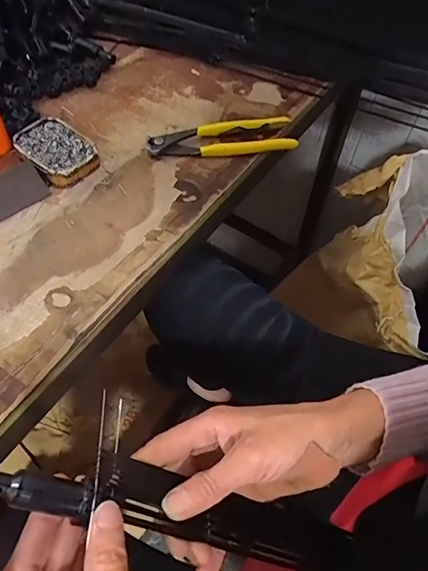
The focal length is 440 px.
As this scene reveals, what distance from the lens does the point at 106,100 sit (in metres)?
0.53

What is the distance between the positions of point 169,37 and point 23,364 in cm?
46.3

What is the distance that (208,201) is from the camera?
452 mm

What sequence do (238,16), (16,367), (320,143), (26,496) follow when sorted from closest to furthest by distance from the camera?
1. (26,496)
2. (16,367)
3. (238,16)
4. (320,143)

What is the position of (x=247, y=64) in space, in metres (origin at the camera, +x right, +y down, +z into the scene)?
(0.042, -0.276, 0.548)

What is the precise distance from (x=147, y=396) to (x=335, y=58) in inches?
32.19

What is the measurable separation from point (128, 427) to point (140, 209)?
723 millimetres

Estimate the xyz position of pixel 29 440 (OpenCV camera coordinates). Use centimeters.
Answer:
(-41.5, 35.0, 99.1)

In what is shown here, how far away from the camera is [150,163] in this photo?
47.7cm

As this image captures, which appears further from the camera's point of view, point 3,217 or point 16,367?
point 3,217

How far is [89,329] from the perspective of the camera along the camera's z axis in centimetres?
37.8

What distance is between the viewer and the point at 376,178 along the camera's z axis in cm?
55.6

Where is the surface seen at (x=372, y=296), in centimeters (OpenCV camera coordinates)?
(19.8, 1.4, 54.8)

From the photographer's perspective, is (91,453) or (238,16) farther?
(91,453)

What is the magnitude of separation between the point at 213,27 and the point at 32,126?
27.1cm

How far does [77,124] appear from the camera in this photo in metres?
0.51

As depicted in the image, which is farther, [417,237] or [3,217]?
[417,237]

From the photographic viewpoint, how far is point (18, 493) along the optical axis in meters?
0.23

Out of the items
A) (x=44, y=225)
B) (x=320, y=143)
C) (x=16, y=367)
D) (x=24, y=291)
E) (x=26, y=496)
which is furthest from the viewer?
(x=320, y=143)

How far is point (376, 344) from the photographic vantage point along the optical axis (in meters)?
0.59

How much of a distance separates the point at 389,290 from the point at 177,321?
26.7 centimetres

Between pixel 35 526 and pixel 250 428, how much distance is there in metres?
0.13

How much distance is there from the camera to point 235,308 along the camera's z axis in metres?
0.46
